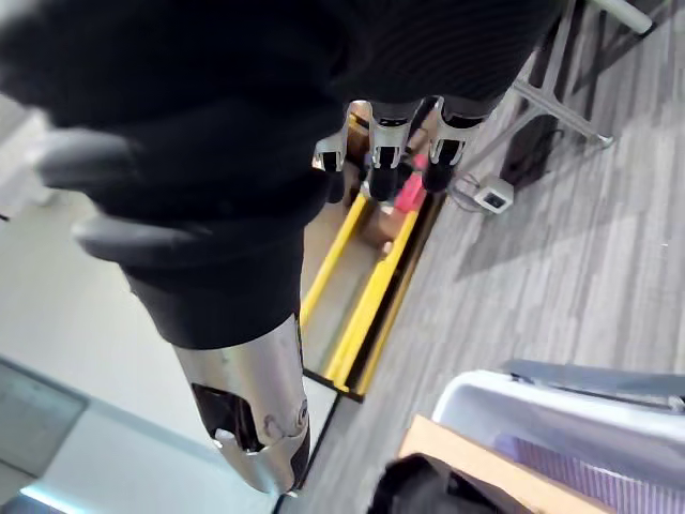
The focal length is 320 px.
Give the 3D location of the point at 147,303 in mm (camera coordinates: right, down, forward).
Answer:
(-37, 7, 65)

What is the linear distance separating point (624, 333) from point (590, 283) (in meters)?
0.190

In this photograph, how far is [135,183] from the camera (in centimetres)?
4.8

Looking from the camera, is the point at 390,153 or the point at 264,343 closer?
the point at 264,343

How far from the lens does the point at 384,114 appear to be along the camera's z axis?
0.120m

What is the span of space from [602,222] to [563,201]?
9.51 inches

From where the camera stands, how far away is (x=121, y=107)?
4.3 centimetres

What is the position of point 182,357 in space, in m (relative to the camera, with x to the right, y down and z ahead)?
(-0.033, 0.019, 0.070)

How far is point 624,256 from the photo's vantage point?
0.840 meters

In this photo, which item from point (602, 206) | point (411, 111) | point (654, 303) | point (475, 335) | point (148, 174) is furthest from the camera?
point (475, 335)

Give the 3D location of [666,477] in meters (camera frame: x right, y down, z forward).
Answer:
(0.204, 0.128, 0.192)

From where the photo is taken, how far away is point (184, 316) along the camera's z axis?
0.062 meters

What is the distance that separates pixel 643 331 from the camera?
711 mm

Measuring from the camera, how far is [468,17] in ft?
0.168

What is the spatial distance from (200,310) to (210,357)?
11 mm

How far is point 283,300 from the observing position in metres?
0.067

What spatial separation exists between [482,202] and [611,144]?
21.37 inches

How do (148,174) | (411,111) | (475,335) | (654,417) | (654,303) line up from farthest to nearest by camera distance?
(475,335)
(654,303)
(654,417)
(411,111)
(148,174)

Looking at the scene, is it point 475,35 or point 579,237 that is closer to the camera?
point 475,35

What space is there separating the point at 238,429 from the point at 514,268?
4.492 feet

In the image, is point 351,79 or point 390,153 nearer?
point 351,79

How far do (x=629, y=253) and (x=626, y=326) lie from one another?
0.680 ft

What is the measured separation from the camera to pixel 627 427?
20.6 centimetres
